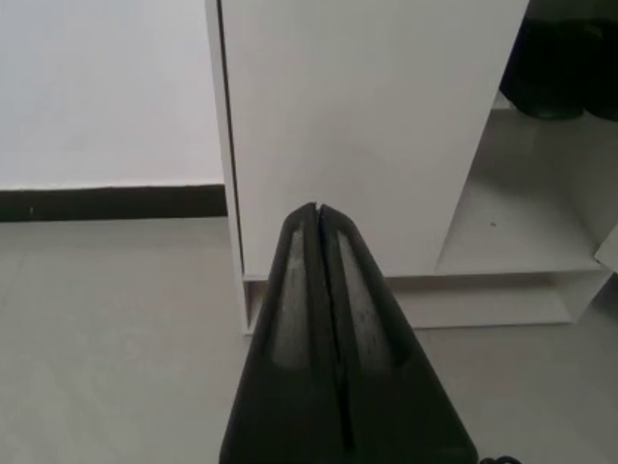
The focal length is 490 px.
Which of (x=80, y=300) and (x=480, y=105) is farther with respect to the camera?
(x=80, y=300)

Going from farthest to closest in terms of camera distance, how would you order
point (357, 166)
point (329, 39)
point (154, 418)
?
point (154, 418)
point (357, 166)
point (329, 39)

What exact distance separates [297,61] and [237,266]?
24.2 cm

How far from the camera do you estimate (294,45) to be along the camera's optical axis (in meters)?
0.372

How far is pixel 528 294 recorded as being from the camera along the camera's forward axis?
70.7 cm

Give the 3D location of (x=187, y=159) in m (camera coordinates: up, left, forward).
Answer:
(0.112, 0.189, 0.740)

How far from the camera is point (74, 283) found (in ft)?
2.334

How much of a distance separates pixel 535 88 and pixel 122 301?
58.7 centimetres

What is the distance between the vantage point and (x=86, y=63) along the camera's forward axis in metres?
0.624

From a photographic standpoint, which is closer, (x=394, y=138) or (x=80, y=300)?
(x=394, y=138)

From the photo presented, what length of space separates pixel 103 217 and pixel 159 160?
151 mm

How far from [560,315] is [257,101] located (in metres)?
0.541

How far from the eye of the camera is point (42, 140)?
0.694m

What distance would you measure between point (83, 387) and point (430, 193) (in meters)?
0.486

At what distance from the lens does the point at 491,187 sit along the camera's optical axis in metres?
0.708

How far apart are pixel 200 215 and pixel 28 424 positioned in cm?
39.1

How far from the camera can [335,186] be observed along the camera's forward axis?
0.472m

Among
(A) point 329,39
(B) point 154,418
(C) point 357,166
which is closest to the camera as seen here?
(A) point 329,39

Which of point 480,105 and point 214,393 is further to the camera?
point 214,393

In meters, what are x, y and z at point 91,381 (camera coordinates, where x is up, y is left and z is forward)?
(-0.194, 0.284, 0.609)

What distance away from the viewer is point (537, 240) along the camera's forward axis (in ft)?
2.111

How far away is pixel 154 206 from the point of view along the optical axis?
788 millimetres

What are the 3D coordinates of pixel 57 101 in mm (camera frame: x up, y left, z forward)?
(181, 351, 655)
